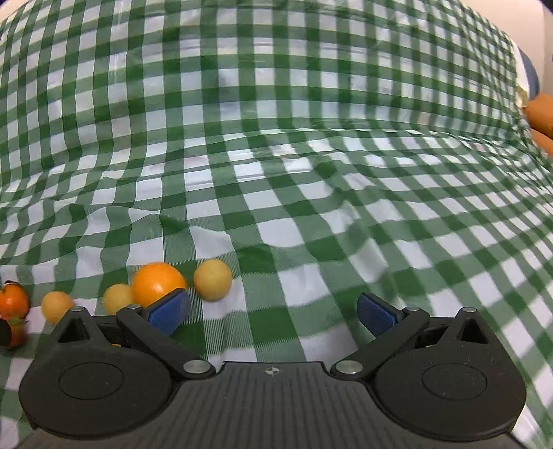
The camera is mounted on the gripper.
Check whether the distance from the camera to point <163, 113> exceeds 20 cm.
yes
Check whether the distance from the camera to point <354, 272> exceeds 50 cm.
no
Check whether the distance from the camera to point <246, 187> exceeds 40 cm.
no
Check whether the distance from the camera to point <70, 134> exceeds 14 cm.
yes
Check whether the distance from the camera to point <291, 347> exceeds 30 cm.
no
